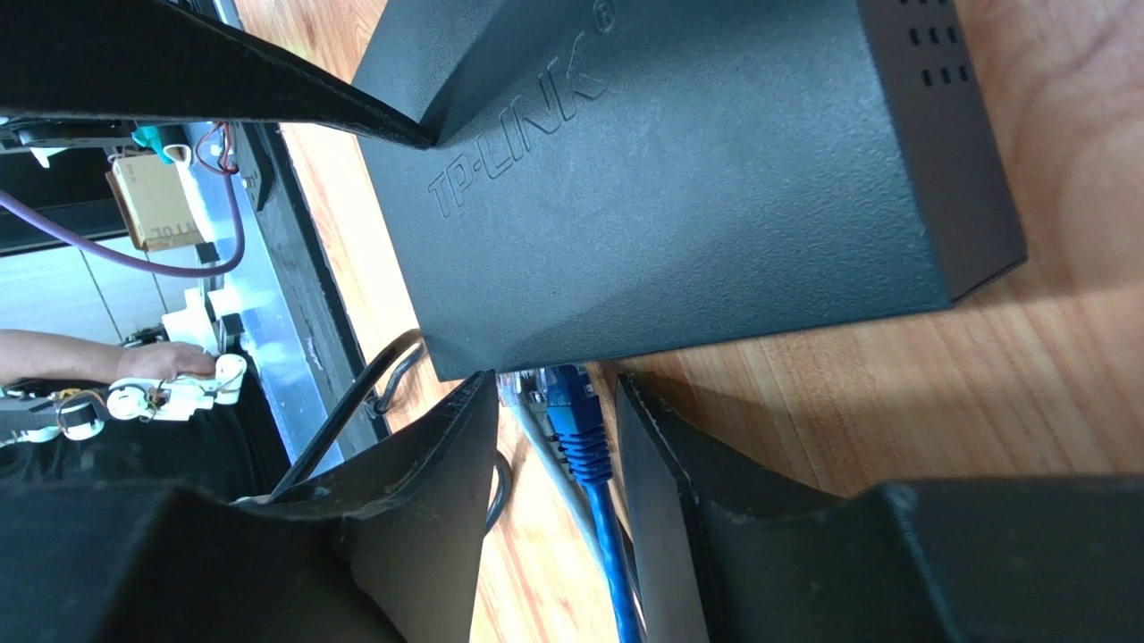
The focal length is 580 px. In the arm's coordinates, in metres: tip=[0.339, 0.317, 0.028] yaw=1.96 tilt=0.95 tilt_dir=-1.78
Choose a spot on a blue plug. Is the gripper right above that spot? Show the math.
Blue plug: at (575, 409)
Going straight down, the gripper lands at: (561, 385)
Gap right in the image ≈ 0.006 m
Gap up in the image ≈ -0.003 m
Image right, in the arm's axes = (cos(yaw), sin(yaw)) = (cos(1.96), sin(1.96)) = (-0.379, 0.925)
Image up, in the arm's axes = (-sin(yaw), cos(yaw)) = (-0.925, -0.379)
Move = gap right * image right + gap up * image up = 0.006 * (-0.379, 0.925) + (-0.003) * (-0.925, -0.379) = (0.001, 0.007) m
New position = tip + move = (0.339, 0.317) + (0.001, 0.007) = (0.340, 0.324) m
Length of the move = sqrt(0.001^2 + 0.007^2) = 0.007 m
Lined up (within 0.02 m)? 0.007 < 0.02, so yes
